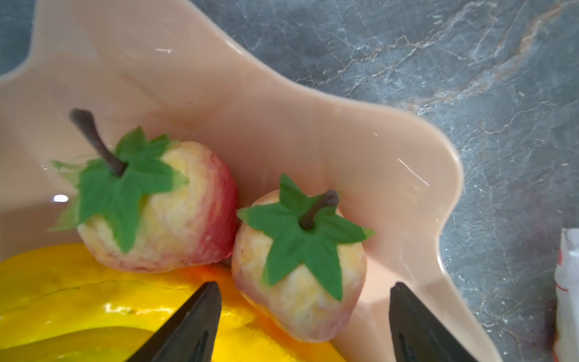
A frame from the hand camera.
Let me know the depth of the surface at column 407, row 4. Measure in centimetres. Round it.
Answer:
About 11 centimetres from the camera.
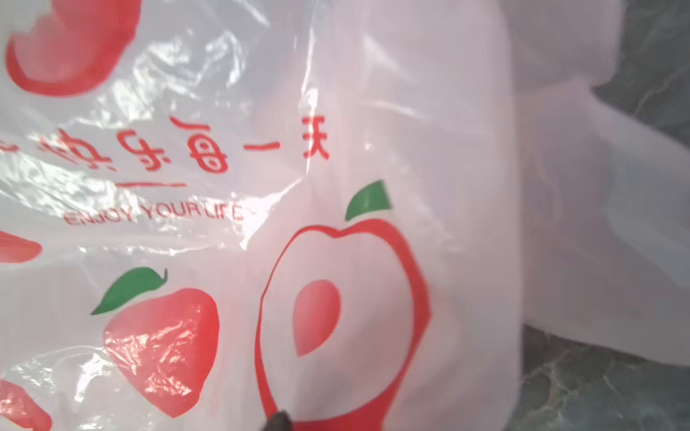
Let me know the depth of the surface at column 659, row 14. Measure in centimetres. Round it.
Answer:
About 11 centimetres from the camera.
